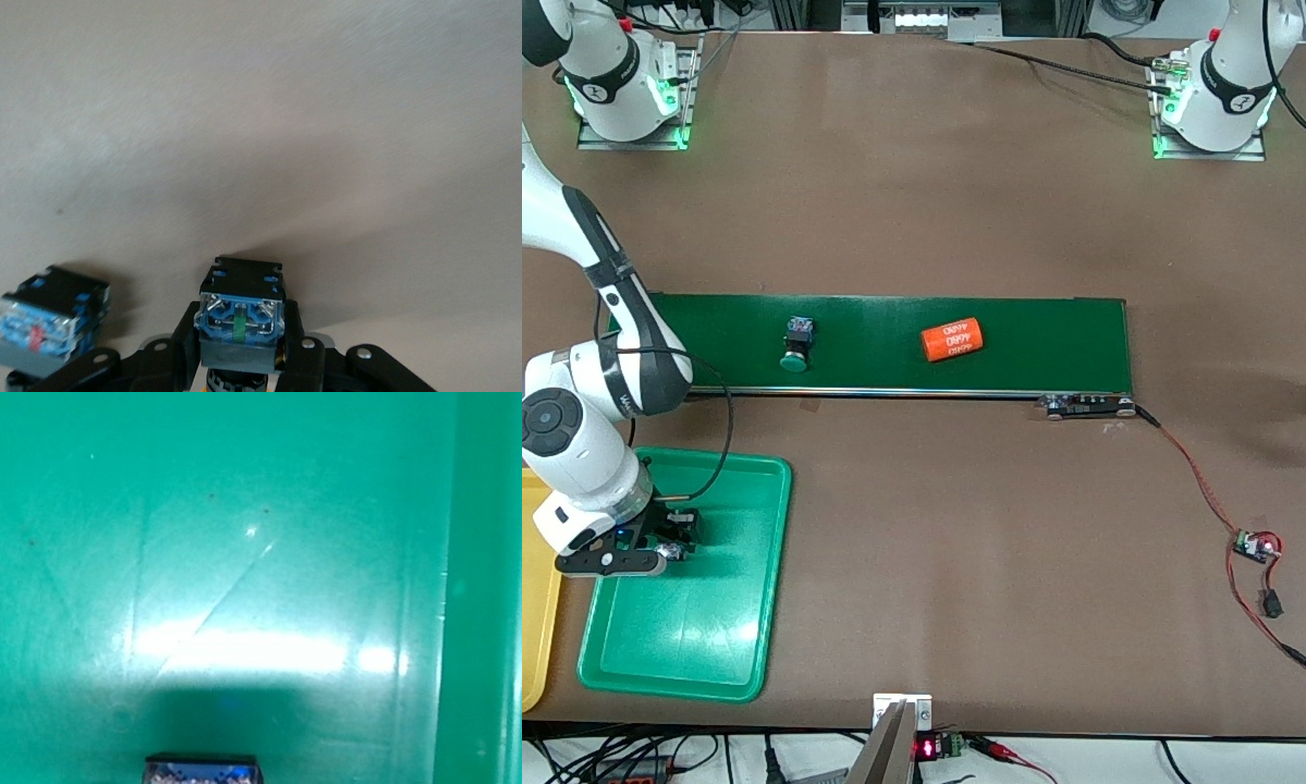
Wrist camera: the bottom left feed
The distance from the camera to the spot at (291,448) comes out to 0.20 m.
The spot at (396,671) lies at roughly 0.19 m from the camera.
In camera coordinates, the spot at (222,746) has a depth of 0.18 m.
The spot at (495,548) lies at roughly 0.18 m from the camera.
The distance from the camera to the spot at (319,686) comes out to 0.19 m.
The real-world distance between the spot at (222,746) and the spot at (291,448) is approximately 0.11 m.
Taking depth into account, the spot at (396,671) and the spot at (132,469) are 0.12 m apart.
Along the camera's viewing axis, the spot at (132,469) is 0.20 m out.
